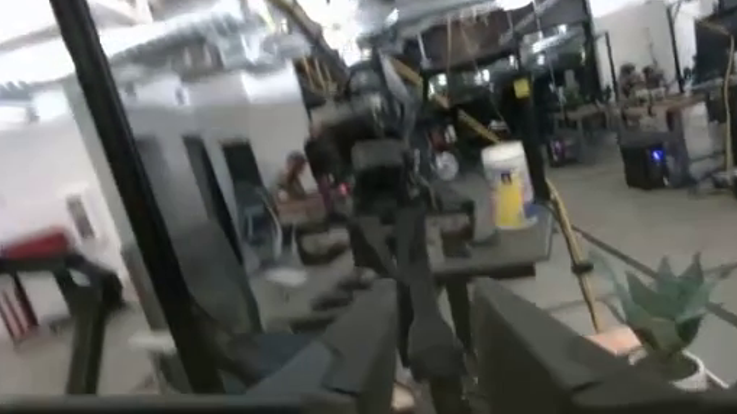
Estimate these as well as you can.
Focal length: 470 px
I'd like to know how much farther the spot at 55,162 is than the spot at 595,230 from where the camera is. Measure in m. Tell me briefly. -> 0.83 m more distance.
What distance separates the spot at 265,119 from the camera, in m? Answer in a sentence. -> That's 4.93 m.
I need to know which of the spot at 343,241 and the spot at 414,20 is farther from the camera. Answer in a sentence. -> That's the spot at 414,20.
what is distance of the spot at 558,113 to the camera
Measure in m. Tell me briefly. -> Estimated at 5.51 m.
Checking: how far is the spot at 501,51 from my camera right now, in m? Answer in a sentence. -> It's about 5.36 m away.
